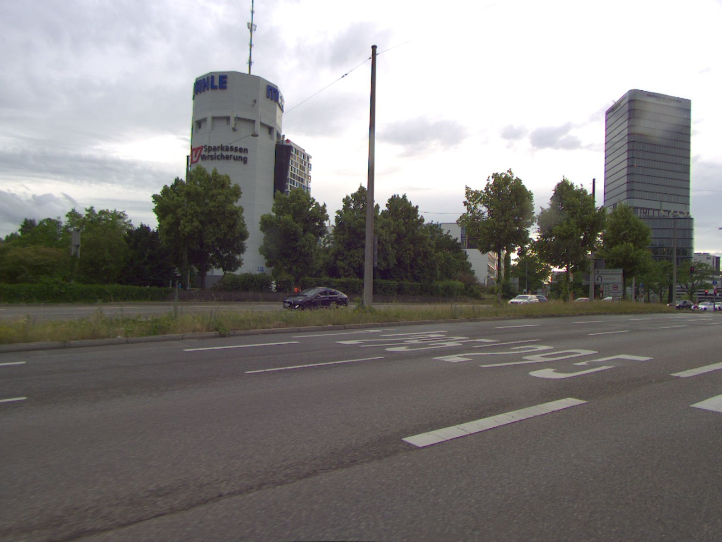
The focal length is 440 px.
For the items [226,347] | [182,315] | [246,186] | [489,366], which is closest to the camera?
[489,366]

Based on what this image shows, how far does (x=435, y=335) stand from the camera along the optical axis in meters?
13.5

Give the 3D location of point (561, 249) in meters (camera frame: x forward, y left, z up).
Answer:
(34.31, -14.95, 1.54)

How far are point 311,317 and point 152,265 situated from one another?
21433mm

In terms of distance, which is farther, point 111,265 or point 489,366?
point 111,265

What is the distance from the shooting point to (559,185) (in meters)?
35.7

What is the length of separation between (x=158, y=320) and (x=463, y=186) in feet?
69.0

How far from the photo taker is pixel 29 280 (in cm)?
2824

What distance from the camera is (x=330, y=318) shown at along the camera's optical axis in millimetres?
16609

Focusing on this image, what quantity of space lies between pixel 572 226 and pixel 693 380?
94.1 feet

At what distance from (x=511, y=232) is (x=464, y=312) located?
24.4 feet

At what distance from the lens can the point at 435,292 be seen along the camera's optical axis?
61.0 meters

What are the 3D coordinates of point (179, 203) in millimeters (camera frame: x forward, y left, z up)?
(35499, 14824, 5272)

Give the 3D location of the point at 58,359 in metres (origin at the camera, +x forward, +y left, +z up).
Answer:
(8.32, 5.90, -1.65)

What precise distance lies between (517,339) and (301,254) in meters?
31.5

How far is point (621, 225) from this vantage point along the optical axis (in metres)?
44.9

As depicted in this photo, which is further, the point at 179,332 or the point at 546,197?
the point at 546,197

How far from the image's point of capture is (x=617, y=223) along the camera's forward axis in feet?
148

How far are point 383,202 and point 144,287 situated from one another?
35.7 m

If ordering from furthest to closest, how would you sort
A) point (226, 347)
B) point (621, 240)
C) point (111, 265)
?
point (621, 240) → point (111, 265) → point (226, 347)

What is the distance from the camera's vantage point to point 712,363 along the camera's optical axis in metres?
8.89

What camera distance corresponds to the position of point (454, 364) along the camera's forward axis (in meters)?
8.25

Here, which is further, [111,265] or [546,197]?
[546,197]
